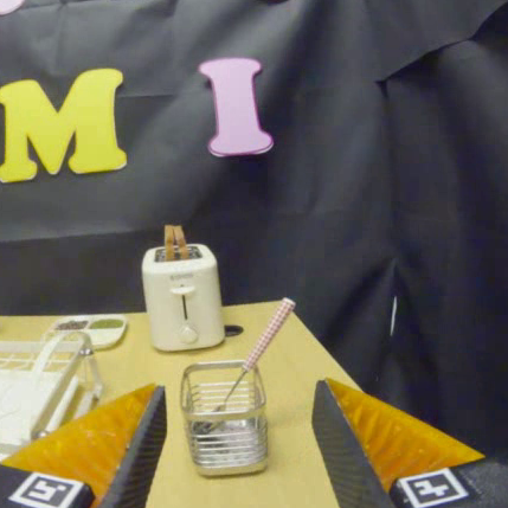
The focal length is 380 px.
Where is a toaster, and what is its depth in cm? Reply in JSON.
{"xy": [179, 281], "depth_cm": 59.9}
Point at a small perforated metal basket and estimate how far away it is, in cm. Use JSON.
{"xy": [222, 432], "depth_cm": 28.6}
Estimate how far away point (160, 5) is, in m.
0.877
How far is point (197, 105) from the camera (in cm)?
93.6
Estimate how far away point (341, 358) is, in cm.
108.6
